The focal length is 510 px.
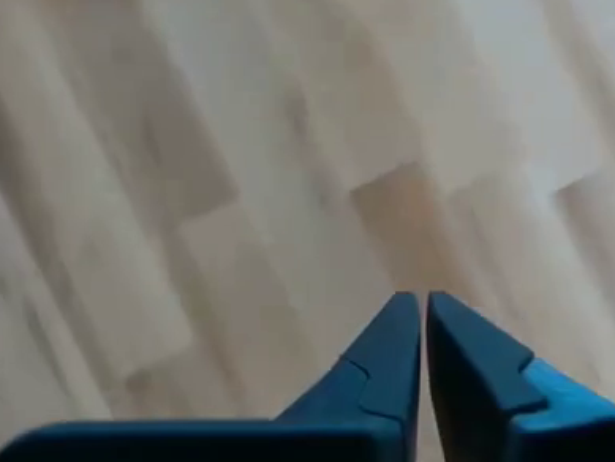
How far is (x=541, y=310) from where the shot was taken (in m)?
0.236

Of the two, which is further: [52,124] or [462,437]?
[52,124]

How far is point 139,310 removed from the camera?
0.765ft

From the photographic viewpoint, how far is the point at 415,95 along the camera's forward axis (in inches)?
9.50

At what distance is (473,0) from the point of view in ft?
0.803

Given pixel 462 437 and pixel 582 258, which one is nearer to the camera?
pixel 462 437

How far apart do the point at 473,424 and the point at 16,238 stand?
0.721ft

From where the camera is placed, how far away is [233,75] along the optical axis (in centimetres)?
24.0

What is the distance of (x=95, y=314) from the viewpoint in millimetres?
233

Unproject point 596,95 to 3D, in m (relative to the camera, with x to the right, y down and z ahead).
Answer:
(0.148, -0.069, 0.243)

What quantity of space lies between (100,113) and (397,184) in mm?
136

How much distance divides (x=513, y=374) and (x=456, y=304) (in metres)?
0.030

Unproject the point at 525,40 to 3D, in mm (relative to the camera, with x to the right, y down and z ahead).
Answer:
(110, -96, 244)

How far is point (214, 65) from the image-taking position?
24.0 cm

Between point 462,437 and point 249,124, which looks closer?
point 462,437

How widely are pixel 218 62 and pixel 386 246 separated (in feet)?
0.374

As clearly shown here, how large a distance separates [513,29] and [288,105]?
11.9 centimetres

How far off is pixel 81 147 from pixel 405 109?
14.6 centimetres

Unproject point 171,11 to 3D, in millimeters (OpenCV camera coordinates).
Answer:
(-61, -100, 242)

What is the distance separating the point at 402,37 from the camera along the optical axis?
0.797 ft

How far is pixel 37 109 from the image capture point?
0.238 m
